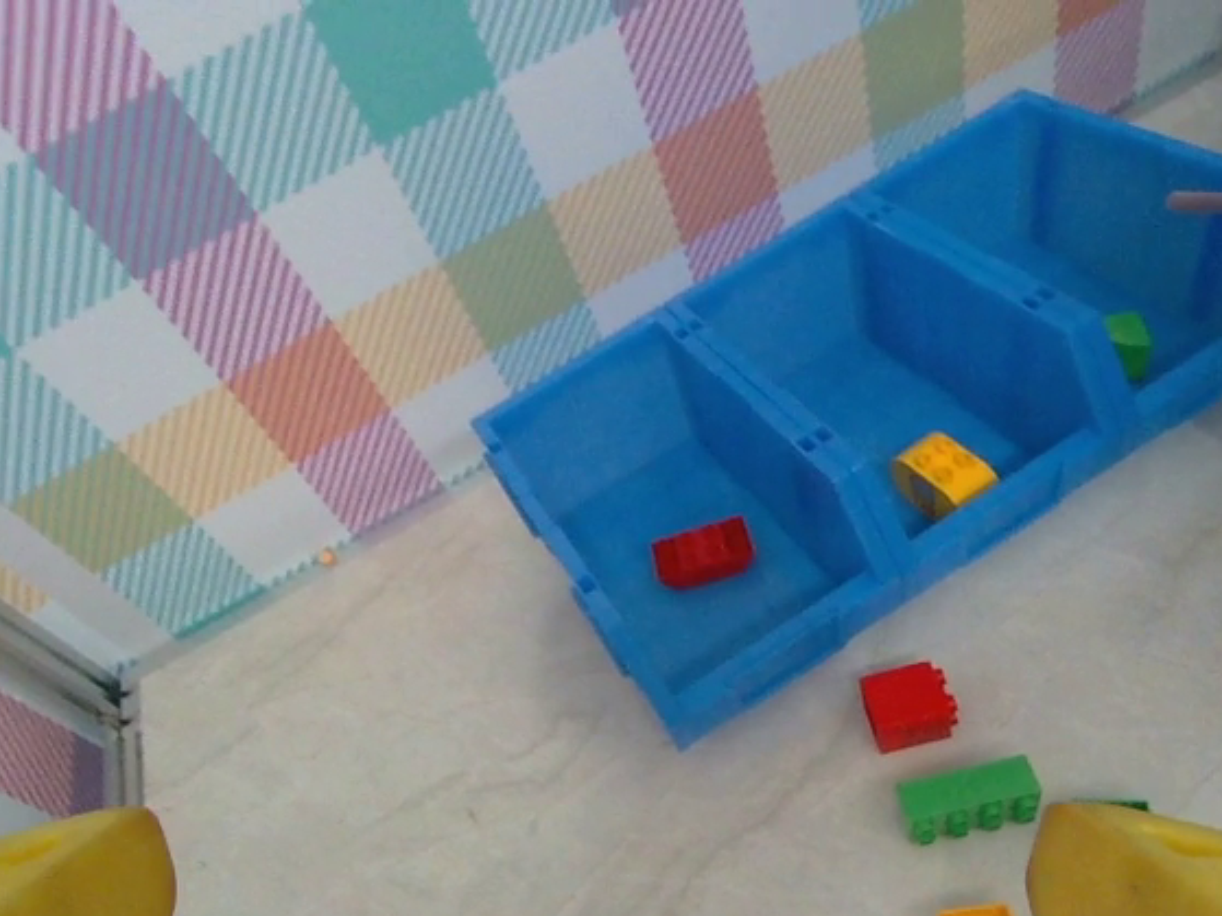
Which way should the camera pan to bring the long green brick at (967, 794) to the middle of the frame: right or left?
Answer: right
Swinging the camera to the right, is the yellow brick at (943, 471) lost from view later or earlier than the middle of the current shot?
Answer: later
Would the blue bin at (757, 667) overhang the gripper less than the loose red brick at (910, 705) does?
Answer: no
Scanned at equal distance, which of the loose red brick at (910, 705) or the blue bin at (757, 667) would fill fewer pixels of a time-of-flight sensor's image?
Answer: the loose red brick
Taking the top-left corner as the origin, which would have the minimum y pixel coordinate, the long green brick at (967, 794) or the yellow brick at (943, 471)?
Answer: the yellow brick
